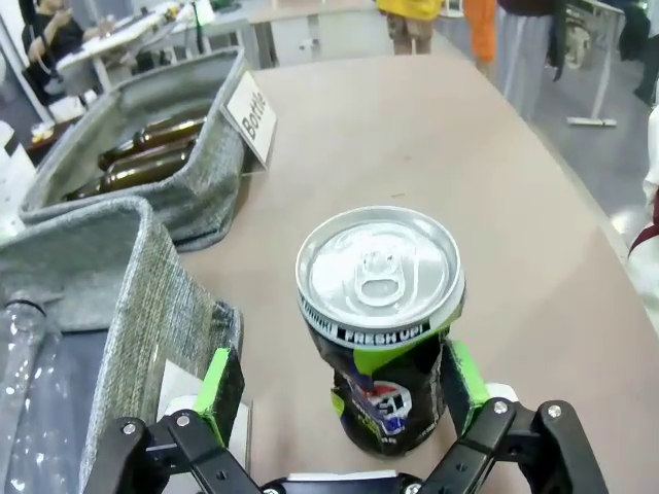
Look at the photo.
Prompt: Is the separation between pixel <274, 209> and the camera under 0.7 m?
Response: Yes

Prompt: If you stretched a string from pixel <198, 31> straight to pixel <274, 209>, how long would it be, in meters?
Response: 1.62

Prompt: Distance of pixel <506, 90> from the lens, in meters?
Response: 1.37

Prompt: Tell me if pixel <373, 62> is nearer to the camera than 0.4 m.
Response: No

